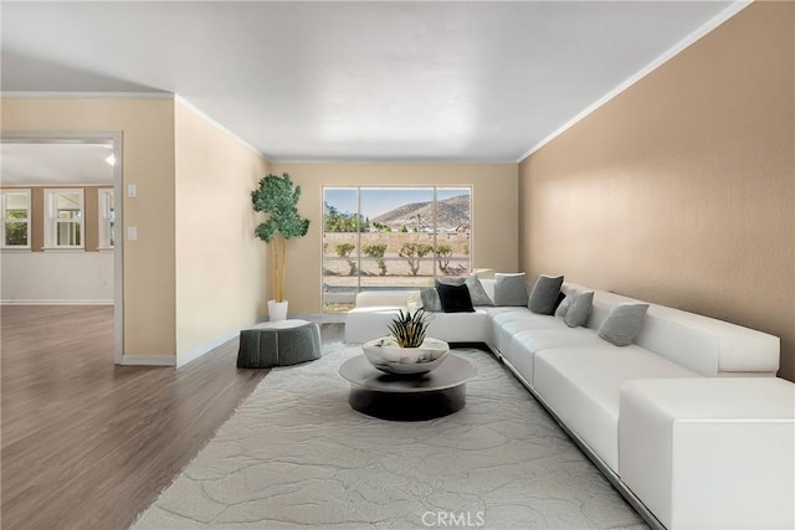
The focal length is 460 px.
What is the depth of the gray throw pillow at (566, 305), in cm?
466.0
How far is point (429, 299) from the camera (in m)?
5.94
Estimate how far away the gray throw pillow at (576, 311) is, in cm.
426.2
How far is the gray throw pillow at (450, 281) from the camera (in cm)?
610.2
